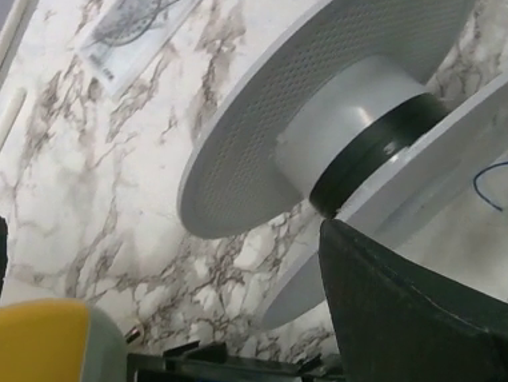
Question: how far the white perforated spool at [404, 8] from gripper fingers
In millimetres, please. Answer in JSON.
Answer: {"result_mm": 162}

